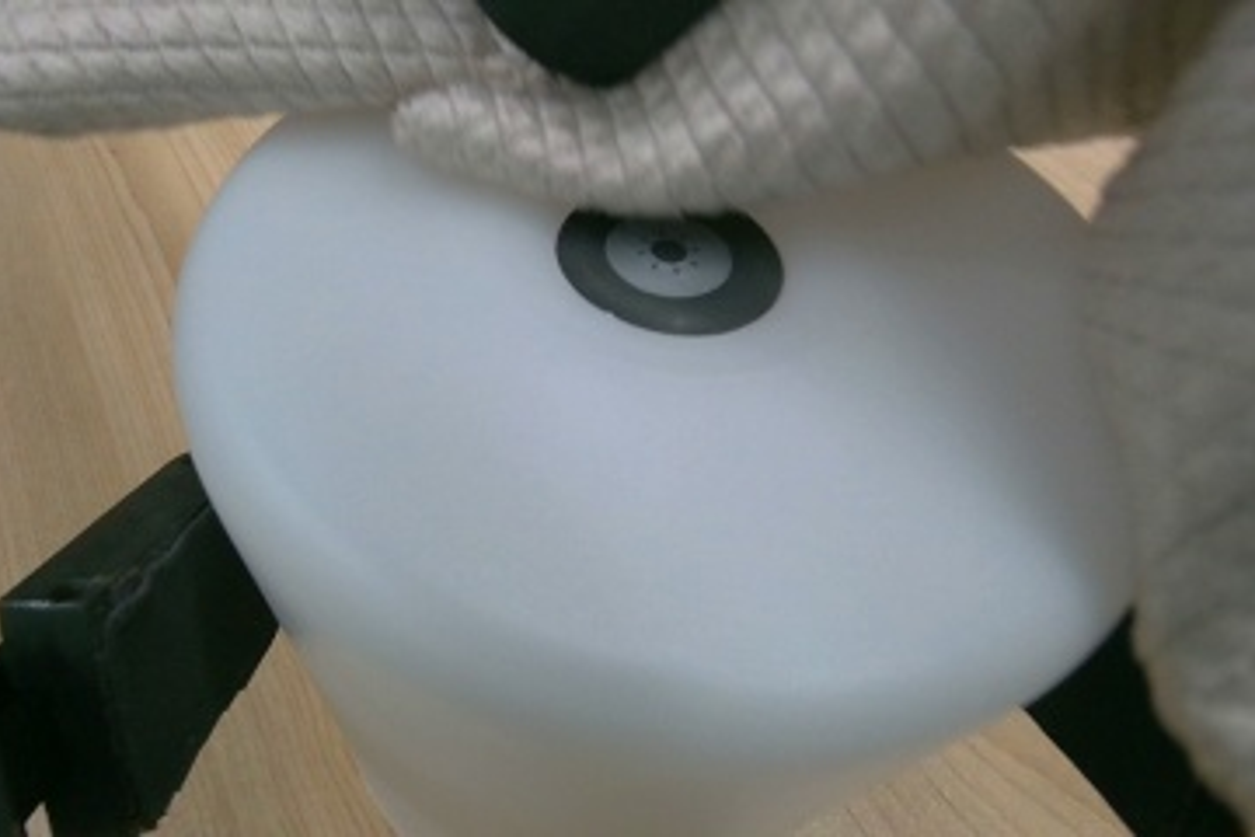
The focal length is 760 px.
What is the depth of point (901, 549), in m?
0.053
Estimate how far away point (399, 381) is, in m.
0.058
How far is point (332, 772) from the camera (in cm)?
14.7
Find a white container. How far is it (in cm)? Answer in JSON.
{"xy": [667, 570], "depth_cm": 5.1}
